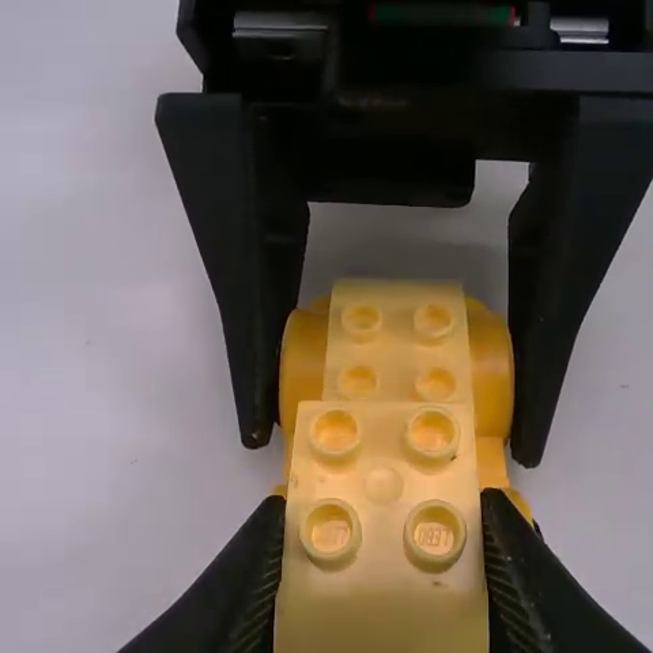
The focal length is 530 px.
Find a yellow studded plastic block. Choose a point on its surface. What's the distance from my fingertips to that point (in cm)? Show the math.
Where the fingertips would meet: at (383, 524), depth ≈ 9.5 cm
Yellow studded plastic block: at (382, 567), depth ≈ 8.4 cm
Ahead = object depth - fingertip depth = 8.4 - 9.5 = -1.1 cm
Right of the fingertips ≈ 0.0 cm
Down from the fingertips ≈ 0.3 cm
Total distance = √(ahead² + right² + down²) = √((-1.1)² + 0.0² + 0.3²) = 1.1 cm
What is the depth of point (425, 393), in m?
0.110
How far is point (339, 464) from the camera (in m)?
0.095
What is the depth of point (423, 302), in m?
0.123
